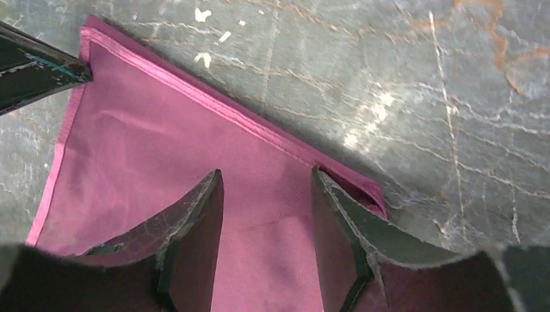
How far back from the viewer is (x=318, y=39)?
16.2 cm

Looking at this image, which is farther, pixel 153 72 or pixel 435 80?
pixel 153 72

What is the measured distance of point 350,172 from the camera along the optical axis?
0.154 meters

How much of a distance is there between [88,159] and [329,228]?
0.768ft

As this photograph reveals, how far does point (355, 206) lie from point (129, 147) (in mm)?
185

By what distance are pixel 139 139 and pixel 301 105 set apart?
0.398 ft

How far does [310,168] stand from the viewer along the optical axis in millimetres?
165

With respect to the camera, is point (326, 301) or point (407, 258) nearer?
point (407, 258)

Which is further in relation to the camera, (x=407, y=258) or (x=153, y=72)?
(x=153, y=72)

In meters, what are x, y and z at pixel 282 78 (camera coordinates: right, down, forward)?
(0.004, -0.037, 0.174)

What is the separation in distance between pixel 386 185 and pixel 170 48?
14.8 centimetres

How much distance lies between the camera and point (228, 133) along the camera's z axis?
0.634ft

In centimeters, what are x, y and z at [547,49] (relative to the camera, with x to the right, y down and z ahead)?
(8.6, -3.3, 11.5)

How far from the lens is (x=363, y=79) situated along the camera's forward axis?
0.151 meters

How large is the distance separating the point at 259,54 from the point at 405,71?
0.072 meters

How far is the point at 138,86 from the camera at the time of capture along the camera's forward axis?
23.6cm

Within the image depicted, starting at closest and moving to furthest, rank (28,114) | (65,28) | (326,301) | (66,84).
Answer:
(326,301) → (66,84) → (65,28) → (28,114)

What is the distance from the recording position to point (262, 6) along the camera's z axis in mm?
178

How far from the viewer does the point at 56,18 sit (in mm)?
301

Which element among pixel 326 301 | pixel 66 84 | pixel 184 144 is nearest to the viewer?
pixel 326 301

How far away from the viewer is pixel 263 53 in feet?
0.588

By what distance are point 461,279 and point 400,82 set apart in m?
0.115

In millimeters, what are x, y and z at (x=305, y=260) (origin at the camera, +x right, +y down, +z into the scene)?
(14, 47, 172)
